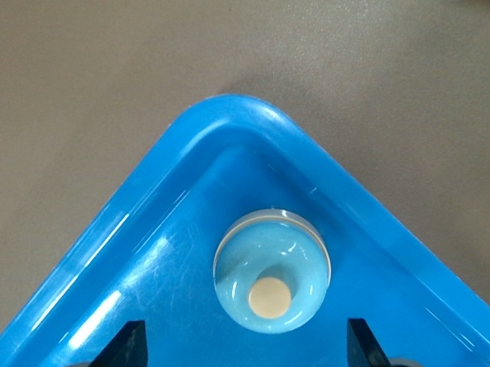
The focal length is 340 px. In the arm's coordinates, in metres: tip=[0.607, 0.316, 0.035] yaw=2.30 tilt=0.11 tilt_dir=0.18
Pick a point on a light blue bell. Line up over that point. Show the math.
Light blue bell: pixel (270, 271)
Going straight down, the gripper lands at: (247, 320)
Gap right in the image ≈ 0.013 m
Gap up in the image ≈ 0.028 m
Image right, in the arm's axes = (cos(yaw), sin(yaw)) = (cos(2.30), sin(2.30)) = (-0.666, 0.746)
Image up, in the arm's axes = (-sin(yaw), cos(yaw)) = (-0.746, -0.666)
Move = gap right · image right + gap up · image up = 0.013 · (-0.666, 0.746) + 0.028 · (-0.746, -0.666) = (-0.030, -0.009) m
New position = tip + move = (0.607, 0.316) + (-0.030, -0.009) = (0.577, 0.307) m
Distance to move = √((-0.030)² + (-0.009)²) = 0.031 m
Lined up already (within 0.02 m)? 0.031 ≥ 0.02, so no
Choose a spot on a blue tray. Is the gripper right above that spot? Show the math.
Blue tray: pixel (117, 254)
Going straight down, the gripper lands at: (247, 320)
Gap right in the image ≈ -0.068 m
Gap up in the image ≈ 0.029 m
Image right, in the arm's axes = (cos(yaw), sin(yaw)) = (cos(2.30), sin(2.30)) = (-0.666, 0.746)
Image up, in the arm's axes = (-sin(yaw), cos(yaw)) = (-0.746, -0.666)
Move = gap right · image right + gap up · image up = -0.068 · (-0.666, 0.746) + 0.029 · (-0.746, -0.666) = (0.024, -0.070) m
New position = tip + move = (0.607, 0.316) + (0.024, -0.070) = (0.631, 0.246) m
Distance to move = √(0.024² + (-0.070)²) = 0.074 m
Lined up (within 0.02 m)? 0.074 ≥ 0.02, so no
